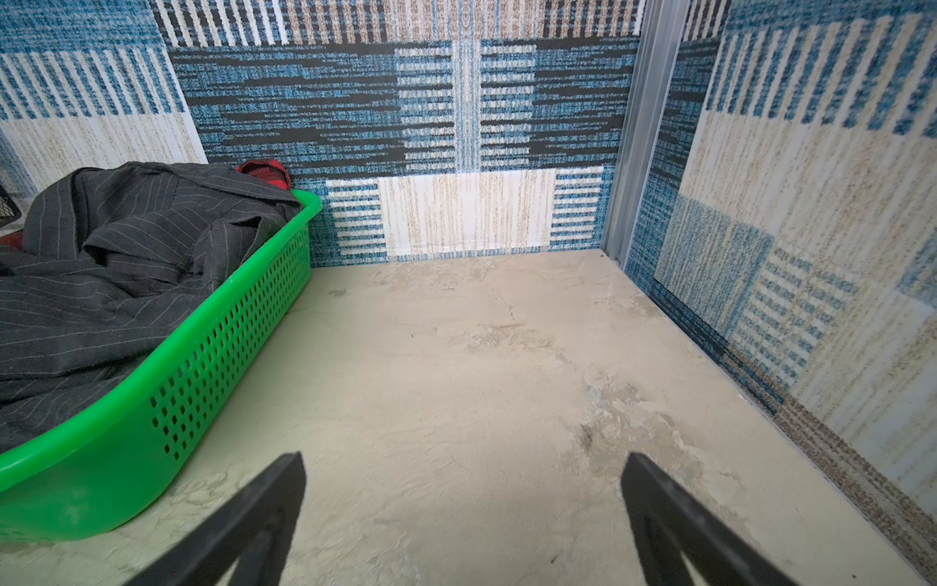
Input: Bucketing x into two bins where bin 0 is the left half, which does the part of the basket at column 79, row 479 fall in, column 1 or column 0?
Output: column 0
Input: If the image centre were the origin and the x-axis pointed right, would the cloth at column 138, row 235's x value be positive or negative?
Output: negative
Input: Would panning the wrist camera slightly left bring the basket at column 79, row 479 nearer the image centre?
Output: yes
